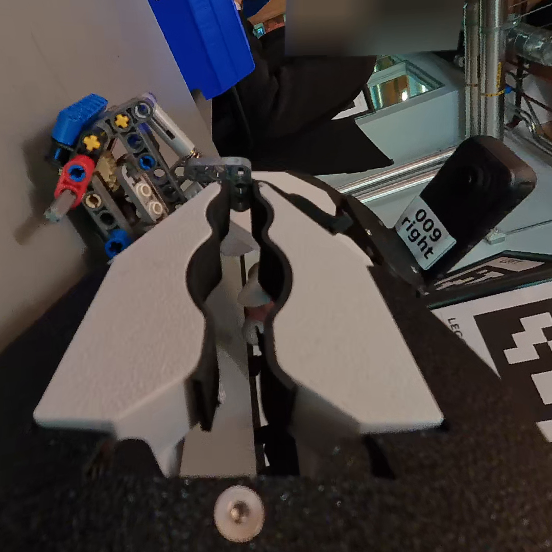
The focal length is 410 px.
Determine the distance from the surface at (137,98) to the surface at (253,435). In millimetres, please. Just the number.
221
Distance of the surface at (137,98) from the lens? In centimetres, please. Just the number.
13.2
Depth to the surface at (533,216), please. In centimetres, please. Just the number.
339.6
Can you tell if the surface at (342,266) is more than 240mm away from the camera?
no
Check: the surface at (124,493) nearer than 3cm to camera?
no
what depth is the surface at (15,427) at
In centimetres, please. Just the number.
6.3
